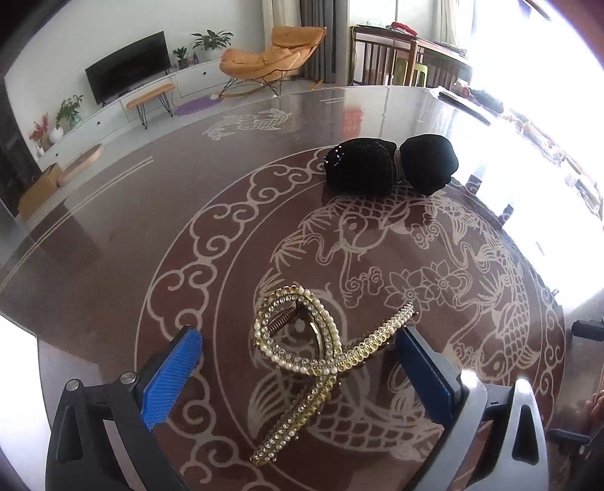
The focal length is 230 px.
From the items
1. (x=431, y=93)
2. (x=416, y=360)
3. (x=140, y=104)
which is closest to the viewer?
(x=416, y=360)

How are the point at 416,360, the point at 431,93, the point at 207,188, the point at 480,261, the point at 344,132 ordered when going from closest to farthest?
1. the point at 416,360
2. the point at 480,261
3. the point at 207,188
4. the point at 344,132
5. the point at 431,93

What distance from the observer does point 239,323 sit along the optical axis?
0.123 meters

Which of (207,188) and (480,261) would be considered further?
(207,188)

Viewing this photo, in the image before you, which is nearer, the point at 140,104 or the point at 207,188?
the point at 207,188

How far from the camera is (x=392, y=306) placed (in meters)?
0.125

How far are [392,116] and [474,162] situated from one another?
0.136m

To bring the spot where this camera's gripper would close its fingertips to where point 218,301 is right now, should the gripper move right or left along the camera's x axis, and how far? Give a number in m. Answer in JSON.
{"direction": "left", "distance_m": 0.045}

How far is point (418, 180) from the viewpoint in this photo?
156mm

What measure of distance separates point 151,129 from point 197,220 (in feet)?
6.980

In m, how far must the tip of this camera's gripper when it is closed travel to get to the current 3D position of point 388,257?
0.072

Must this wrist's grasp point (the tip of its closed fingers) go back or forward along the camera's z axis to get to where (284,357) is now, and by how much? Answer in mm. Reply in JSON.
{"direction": "back", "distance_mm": 45}

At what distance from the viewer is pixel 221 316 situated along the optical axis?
0.125 metres

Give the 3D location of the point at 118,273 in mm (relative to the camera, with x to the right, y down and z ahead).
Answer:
(-139, 9, 144)

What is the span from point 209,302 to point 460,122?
0.481m

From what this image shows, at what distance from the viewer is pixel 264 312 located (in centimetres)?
9.6

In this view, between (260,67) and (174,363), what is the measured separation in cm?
174.0

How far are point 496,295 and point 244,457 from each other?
18.9 centimetres

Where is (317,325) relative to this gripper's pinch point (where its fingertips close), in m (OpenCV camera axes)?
(0.009, -0.009, -0.036)

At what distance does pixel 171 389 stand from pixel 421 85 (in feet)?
7.764

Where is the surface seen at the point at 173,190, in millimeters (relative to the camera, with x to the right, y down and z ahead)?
(-116, -68, 192)

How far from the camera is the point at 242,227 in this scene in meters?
0.160

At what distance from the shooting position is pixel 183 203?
0.180 m

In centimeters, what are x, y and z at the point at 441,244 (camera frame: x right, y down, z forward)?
(10.5, -1.3, 14.7)

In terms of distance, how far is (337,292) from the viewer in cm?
13.1

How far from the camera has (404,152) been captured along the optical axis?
0.505ft

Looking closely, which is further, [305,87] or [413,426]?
[305,87]
